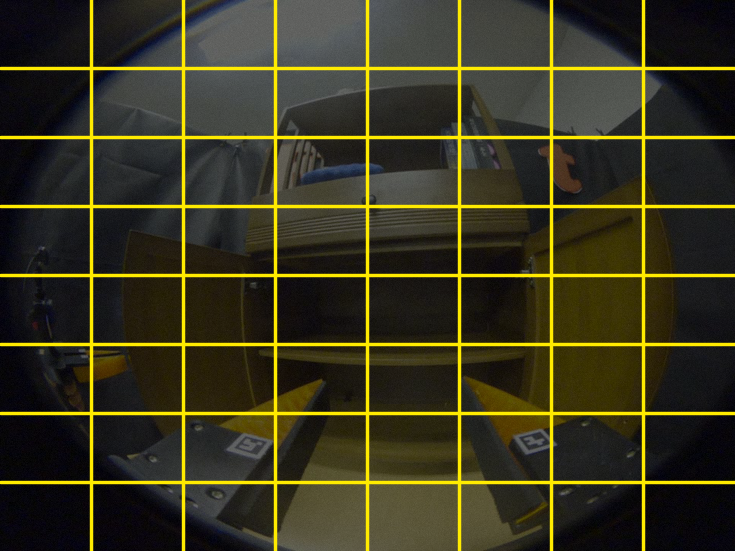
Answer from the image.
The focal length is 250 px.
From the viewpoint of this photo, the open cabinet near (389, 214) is 41.5 cm away.
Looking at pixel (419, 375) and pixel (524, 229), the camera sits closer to pixel (524, 229).
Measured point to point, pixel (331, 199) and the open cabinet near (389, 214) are 11.7 cm apart.
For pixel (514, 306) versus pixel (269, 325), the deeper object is pixel (269, 325).
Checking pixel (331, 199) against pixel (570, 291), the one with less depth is pixel (570, 291).
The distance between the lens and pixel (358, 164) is 48.9 cm.
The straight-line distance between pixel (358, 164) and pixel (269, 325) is 45.6 cm.
